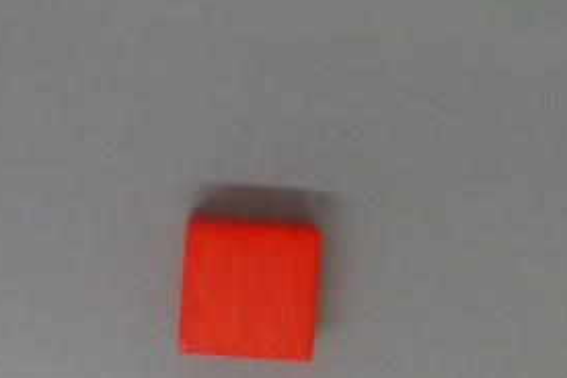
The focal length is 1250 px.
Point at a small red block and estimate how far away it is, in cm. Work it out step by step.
Pixel: (249, 270)
Endpoints: (245, 356), (254, 221)
Apparent size = sqrt((254 - 245)^2 + (356 - 221)^2) = 135 px
True size: about 4.3 cm
Depth = focal length * true size / apparent size = 1250 * 4.3 / 135 = 39.8 cm
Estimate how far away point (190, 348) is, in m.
0.406
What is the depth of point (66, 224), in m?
0.432
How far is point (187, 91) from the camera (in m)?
0.430
